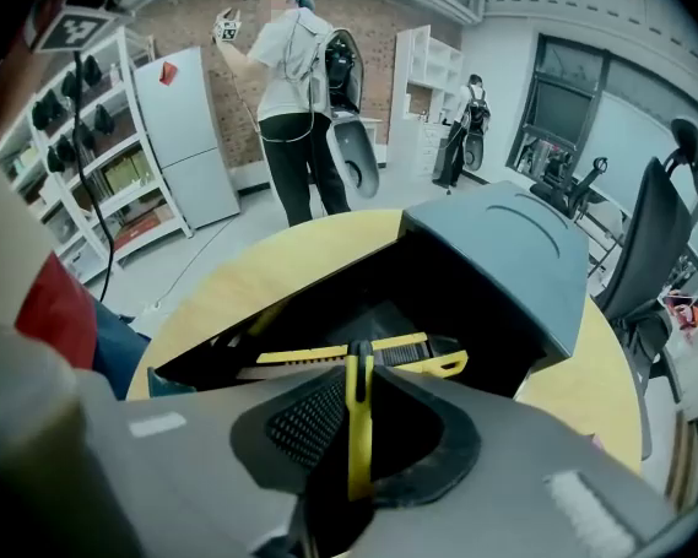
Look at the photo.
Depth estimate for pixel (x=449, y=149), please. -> about 5.8 ft
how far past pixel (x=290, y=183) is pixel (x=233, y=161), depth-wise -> about 2.4 ft
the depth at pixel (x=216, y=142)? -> about 3.7 ft
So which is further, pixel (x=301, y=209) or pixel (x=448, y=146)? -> pixel (x=448, y=146)
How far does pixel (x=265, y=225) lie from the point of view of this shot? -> about 5.1 ft
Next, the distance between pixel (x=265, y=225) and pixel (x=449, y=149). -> about 7.4 ft
